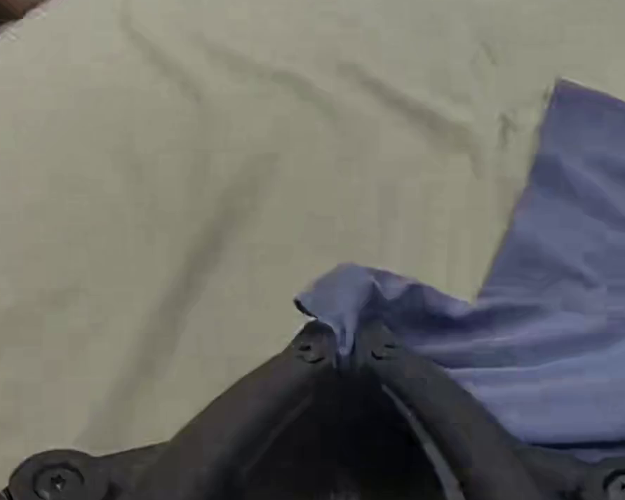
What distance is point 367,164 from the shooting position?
27.2 cm

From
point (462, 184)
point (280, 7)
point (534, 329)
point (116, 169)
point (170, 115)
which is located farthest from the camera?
point (280, 7)

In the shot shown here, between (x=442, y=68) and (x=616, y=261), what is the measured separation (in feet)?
0.840

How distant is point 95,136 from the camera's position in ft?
1.032

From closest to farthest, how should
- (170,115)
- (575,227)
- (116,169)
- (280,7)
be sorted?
(575,227) < (116,169) < (170,115) < (280,7)

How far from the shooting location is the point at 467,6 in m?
0.455

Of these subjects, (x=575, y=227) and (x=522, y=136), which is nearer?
(x=575, y=227)

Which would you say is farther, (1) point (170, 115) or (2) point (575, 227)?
(1) point (170, 115)

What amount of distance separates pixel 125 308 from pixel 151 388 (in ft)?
0.169

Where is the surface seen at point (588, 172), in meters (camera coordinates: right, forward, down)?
(0.200, 0.241, -0.046)

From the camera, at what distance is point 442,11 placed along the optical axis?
1.447 ft

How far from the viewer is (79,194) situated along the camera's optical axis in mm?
271

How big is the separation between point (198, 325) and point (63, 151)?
0.221m

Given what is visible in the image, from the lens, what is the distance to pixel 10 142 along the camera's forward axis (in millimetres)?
322

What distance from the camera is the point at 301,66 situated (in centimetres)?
36.1

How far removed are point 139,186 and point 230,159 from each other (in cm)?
7.0

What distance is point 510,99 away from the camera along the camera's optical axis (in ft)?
1.022

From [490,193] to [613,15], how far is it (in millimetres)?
549

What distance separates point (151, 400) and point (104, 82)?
35.0 cm

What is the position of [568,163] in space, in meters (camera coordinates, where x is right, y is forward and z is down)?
(0.188, 0.249, -0.056)

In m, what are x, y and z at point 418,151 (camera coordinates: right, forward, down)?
(0.077, 0.277, -0.071)

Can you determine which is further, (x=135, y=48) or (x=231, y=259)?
(x=135, y=48)

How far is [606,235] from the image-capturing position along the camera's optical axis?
192mm
